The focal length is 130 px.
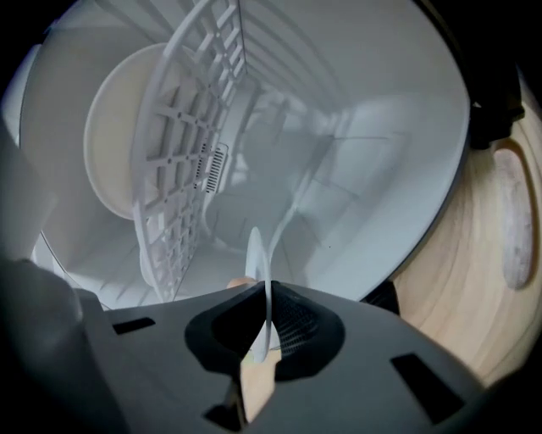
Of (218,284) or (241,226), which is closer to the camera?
(218,284)

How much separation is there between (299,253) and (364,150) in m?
0.154

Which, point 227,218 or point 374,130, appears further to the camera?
point 227,218

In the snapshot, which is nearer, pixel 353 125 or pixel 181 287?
pixel 353 125

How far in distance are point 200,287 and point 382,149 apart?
1.033 ft

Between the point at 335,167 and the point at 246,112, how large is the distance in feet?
0.541

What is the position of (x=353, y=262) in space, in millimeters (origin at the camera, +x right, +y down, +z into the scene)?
(69, 37, 94)

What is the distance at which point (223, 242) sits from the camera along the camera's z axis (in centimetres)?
29.1

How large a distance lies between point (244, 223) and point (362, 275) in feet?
0.753

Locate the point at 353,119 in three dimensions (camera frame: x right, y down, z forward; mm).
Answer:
(108, -130, 126)

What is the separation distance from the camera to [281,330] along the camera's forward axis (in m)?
0.081

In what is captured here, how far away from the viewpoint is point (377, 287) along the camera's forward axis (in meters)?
0.072

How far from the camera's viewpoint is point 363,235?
0.093m

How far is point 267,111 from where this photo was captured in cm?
17.1

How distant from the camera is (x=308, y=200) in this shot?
0.201 m

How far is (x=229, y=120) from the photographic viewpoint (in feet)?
0.574

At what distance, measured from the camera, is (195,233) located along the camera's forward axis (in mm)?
239

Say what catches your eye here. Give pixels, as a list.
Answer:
- shelf (183, 127)
